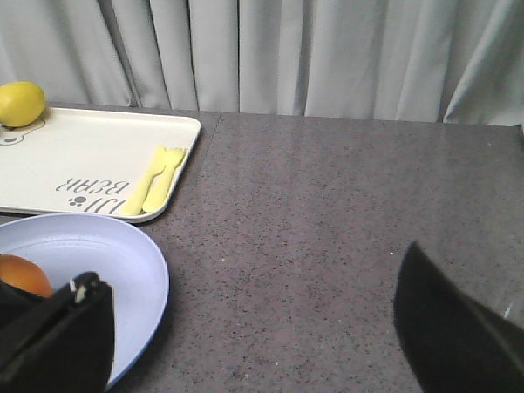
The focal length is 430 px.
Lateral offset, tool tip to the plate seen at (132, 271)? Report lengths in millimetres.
left by 108 mm
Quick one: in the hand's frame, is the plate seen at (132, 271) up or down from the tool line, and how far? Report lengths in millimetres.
down by 151 mm
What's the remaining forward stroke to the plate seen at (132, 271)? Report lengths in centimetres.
approximately 25.1 cm
